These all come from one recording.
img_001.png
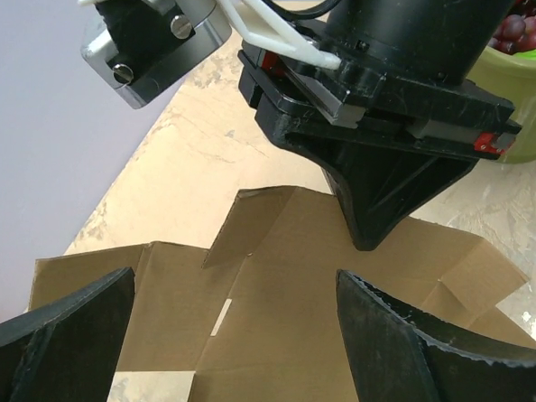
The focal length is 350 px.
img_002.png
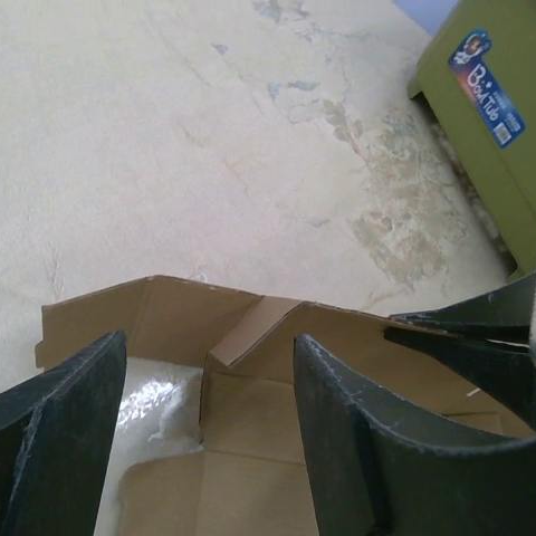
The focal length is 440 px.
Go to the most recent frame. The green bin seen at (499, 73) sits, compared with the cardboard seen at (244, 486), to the right in the photo.
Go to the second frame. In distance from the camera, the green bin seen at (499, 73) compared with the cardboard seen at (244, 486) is farther.
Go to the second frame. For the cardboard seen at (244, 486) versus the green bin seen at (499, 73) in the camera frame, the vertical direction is down.
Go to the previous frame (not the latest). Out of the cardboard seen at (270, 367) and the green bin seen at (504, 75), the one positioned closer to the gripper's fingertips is the cardboard.
